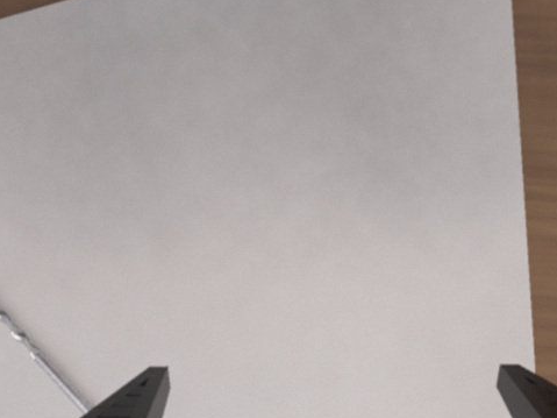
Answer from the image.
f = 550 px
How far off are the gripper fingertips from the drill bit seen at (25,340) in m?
0.086 m, roughly.
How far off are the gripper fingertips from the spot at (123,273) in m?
0.062 m, roughly.
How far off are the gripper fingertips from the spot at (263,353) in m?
0.038 m, roughly.
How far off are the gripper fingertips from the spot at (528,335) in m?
0.066 m, roughly.
